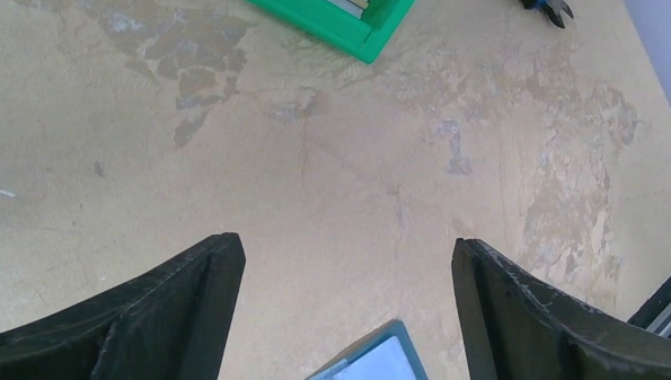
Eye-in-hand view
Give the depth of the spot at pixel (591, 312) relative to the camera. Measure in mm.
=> 86 mm
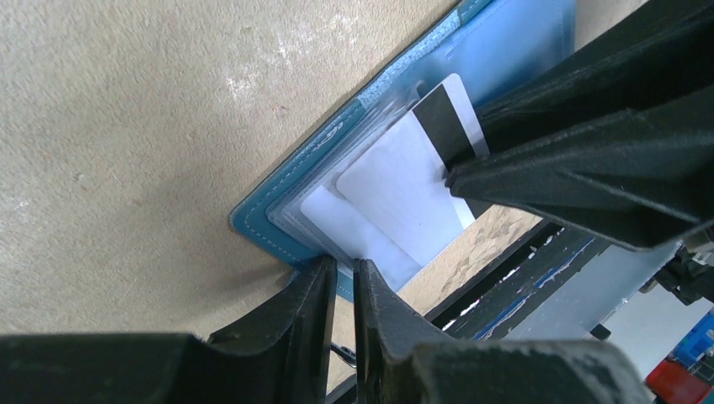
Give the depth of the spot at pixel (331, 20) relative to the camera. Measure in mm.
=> 102 mm
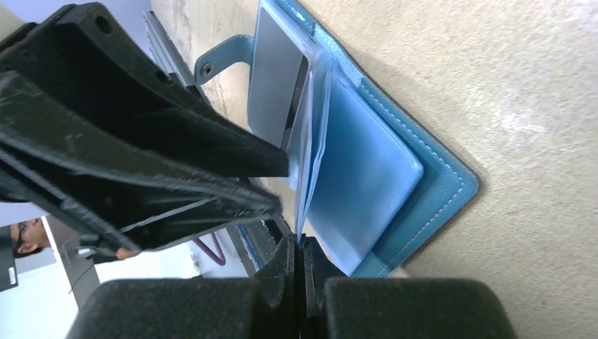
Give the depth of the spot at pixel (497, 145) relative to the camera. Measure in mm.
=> 89 mm
